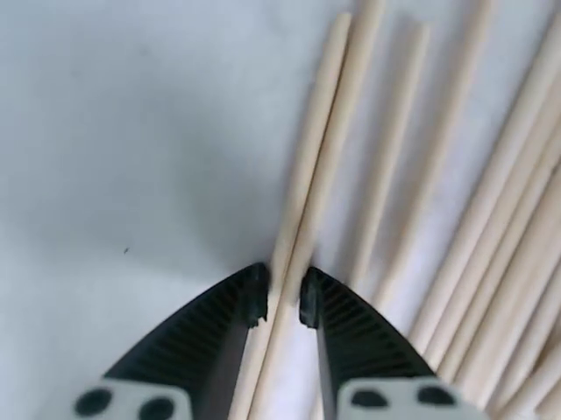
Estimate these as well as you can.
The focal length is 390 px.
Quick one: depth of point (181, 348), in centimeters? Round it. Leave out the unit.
9
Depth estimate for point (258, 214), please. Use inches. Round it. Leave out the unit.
5
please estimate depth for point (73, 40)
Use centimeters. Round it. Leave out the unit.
11
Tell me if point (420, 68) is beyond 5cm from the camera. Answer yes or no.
Yes
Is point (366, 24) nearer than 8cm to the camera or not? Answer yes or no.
No
